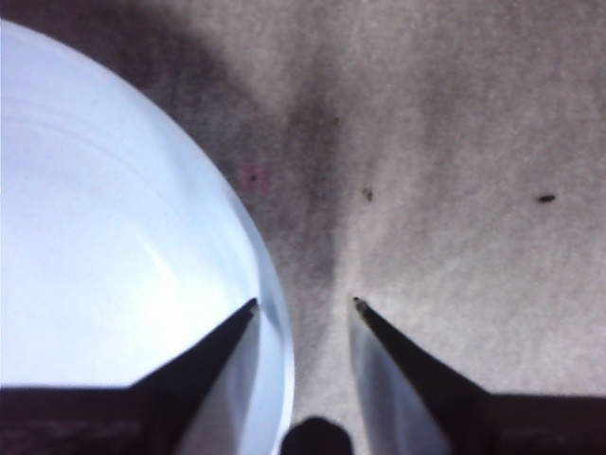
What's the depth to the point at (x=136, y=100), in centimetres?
about 12.0 cm
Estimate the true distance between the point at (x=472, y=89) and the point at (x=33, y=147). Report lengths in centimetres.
about 13.6 cm
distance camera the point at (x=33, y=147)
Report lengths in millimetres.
about 133 mm
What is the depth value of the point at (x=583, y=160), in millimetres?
about 133 mm
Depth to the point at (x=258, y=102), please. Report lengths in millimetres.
about 137 mm
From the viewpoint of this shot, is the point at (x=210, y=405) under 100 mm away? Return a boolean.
true
